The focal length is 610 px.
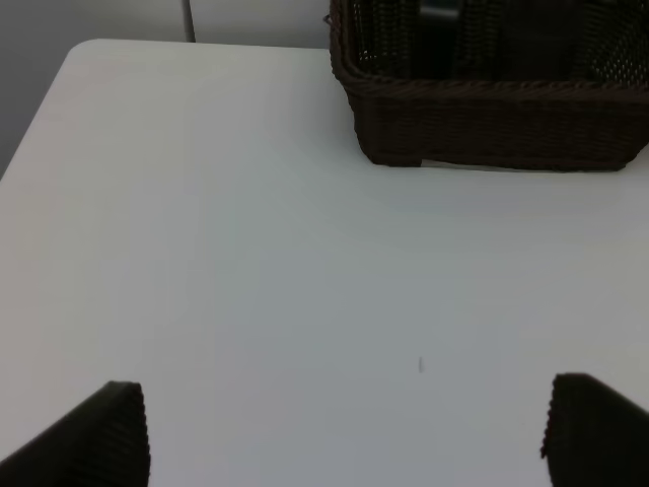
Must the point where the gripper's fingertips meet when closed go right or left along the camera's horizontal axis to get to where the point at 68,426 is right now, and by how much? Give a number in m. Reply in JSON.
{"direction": "left", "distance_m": 0.045}

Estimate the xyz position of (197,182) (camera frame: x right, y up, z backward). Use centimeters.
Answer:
(-11.2, 5.5, -52.1)

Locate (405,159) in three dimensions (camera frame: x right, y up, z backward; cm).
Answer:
(6.5, 7.6, -53.0)

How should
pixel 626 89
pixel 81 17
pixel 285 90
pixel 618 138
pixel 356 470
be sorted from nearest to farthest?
pixel 356 470 → pixel 626 89 → pixel 618 138 → pixel 285 90 → pixel 81 17

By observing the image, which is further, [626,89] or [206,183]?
[206,183]

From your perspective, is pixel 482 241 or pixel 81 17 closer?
pixel 482 241

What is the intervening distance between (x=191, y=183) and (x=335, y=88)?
18.2cm

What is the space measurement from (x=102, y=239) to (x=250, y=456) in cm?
21.1

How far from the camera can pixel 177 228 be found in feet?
1.60

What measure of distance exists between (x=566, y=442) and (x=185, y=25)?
25.27 inches

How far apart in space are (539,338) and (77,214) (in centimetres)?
36.5

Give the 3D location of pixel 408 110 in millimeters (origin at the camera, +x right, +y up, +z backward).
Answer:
(60, 106, -475)

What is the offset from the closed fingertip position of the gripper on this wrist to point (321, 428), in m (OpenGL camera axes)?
(-0.008, -0.084, -0.265)

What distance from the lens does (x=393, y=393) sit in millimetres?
405

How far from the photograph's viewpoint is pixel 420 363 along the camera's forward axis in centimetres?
41.9

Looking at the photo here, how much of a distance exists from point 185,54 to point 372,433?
0.44m

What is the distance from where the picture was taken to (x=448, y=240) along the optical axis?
48.9 centimetres

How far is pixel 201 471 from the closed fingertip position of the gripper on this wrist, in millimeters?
278

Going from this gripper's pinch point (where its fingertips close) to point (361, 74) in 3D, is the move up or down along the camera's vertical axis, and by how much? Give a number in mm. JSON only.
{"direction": "up", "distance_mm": 161}

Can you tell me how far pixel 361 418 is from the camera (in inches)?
15.48

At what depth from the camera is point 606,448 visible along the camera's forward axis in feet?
0.33

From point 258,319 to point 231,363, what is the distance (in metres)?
0.04

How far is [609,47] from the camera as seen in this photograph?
59.8 cm

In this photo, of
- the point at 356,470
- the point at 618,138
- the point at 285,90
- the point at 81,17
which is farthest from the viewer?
the point at 81,17

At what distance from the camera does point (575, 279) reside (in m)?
0.47

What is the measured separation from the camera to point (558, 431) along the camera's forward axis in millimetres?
117

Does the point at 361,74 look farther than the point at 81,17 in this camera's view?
No
